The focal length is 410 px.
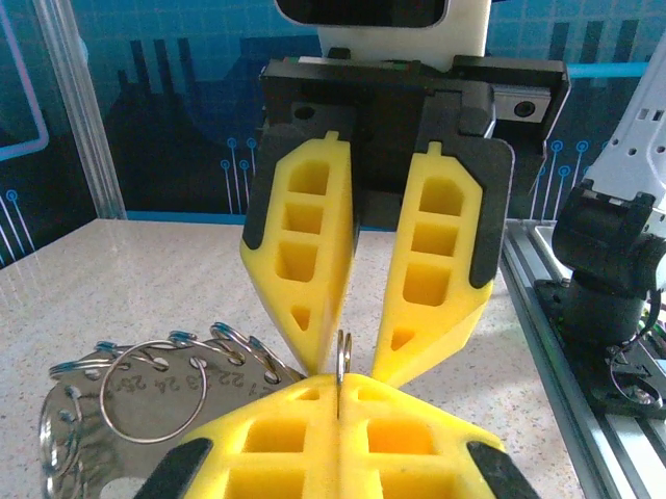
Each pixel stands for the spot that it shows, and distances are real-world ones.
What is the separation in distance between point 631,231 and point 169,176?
0.720 meters

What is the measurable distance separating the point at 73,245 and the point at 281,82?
0.665m

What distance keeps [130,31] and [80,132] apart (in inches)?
7.86

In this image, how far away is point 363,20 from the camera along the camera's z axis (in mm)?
113

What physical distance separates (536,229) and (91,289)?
25.88 inches

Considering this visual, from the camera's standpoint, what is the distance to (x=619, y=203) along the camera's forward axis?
324mm

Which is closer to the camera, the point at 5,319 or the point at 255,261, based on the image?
the point at 255,261

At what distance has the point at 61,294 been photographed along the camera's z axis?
51.6 cm

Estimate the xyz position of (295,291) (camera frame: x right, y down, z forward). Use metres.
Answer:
(-0.010, 0.011, 0.105)

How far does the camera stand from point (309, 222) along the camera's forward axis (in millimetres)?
115

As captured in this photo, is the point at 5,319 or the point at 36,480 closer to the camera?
the point at 36,480

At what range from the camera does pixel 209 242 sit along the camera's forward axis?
2.119 feet

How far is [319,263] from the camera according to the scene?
4.19 inches

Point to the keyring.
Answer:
(342,348)

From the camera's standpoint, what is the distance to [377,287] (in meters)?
0.506

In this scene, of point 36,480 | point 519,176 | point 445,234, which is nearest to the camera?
point 445,234

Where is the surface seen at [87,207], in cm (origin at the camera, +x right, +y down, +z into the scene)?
(-46.6, -7.9, 76.4)

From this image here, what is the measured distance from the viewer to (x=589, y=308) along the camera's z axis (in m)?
0.372
